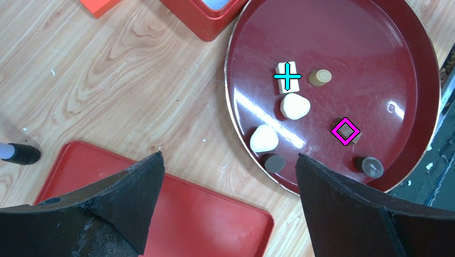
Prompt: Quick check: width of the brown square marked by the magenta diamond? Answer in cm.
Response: 2.4 cm

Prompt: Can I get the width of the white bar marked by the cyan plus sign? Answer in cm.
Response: 2.3 cm

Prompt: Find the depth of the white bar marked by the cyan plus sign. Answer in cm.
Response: 27.5 cm

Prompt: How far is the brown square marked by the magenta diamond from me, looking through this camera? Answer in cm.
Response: 29.1 cm

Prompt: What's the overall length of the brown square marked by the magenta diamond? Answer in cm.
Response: 3.7 cm

